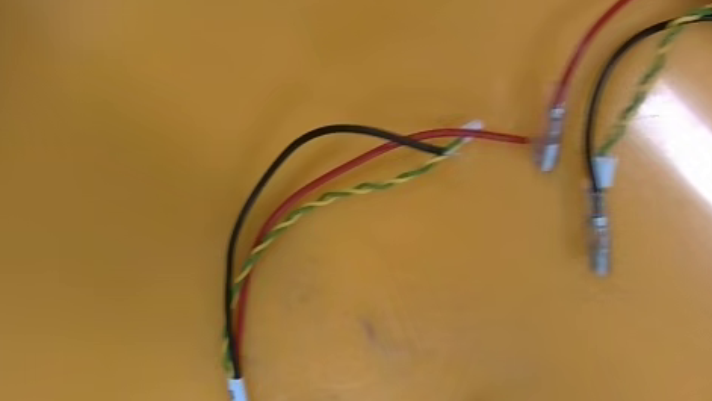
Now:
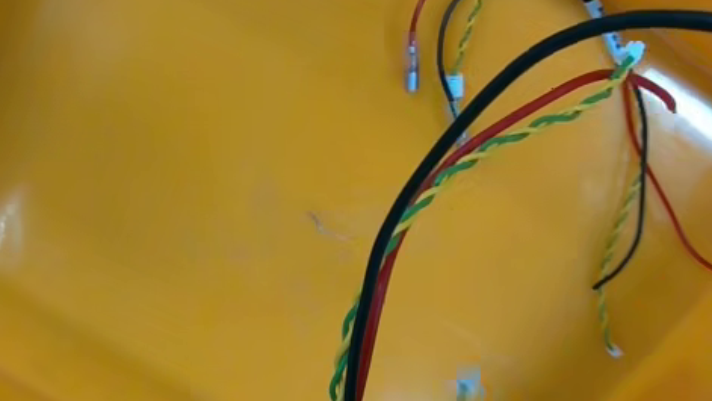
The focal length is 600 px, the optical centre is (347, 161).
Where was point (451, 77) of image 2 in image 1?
[600, 160]
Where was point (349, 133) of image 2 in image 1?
[441, 222]
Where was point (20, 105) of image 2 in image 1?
out of view
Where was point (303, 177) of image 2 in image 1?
[364, 276]
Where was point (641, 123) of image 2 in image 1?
out of view
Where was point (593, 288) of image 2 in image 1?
out of view
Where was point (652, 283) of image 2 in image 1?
out of view
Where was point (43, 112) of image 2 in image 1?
out of view
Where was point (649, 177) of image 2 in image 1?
out of view
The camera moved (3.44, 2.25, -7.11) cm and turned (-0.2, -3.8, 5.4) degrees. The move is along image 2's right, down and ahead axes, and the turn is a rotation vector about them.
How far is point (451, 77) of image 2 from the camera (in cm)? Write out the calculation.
Match in image 1: (600, 160)
Lens distortion: small
With the camera's turn undone = (600, 160) rotated by (0.2, 3.8, -5.4) degrees = (647, 131)
Shift in x = 647 − 451 = 196 px
Pixels from centre = 647 − 347 = 300 px
Depth = (focal length × move right − pixels from centre × move ahead) / shift = (600 × 3.44 − 300 × (-7.11)) / 196 = (2064 − (-2133)) / 196 = 4197 / 196 = 21.4 cm
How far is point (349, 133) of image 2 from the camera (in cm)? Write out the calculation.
Match in image 1: (441, 222)
Lens distortion: small
With the camera's turn undone = (441, 222) rotated by (0.2, 3.8, -5.4) degrees = (487, 210)
Shift in x = 487 − 349 = 138 px
Pixels from centre = 487 − 347 = 140 px
Depth = (focal length × move right − pixels from centre × move ahead) / shift = (600 × 3.44 − 140 × (-7.11)) / 138 = (2064 − (-995.4)) / 138 = 3059.4 / 138 = 22.2 cm
